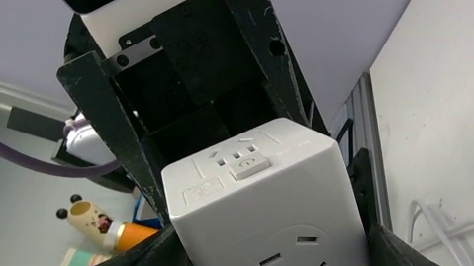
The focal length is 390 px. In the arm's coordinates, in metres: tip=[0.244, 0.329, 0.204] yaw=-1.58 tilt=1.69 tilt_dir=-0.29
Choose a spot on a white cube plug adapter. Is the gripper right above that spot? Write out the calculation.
White cube plug adapter: pixel (264, 213)
Spot straight below the gripper: (277, 232)
Gap right in the picture ~ 0.019 m, ignoring height (the point only appears left of the landing spot because of the viewpoint)
Gap up in the picture ~ -0.016 m, ignoring height (the point only appears above the landing spot because of the viewpoint)
Picture right, in the arm's axes = (cos(yaw), sin(yaw)) = (cos(-1.58), sin(-1.58)) = (-0.009, -1.000)
Picture up, in the arm's axes = (-sin(yaw), cos(yaw)) = (1.000, -0.009)
Move = gap right * picture right + gap up * picture up = 0.019 * (-0.009, -1.000) + (-0.016) * (1.000, -0.009) = (-0.016, -0.019) m
New position = tip + move = (0.244, 0.329) + (-0.016, -0.019) = (0.228, 0.310) m
Length of the move = sqrt((-0.016)**2 + (-0.019)**2) = 0.025 m
Lined up (within 0.02 m)? 0.025 >= 0.02, so no
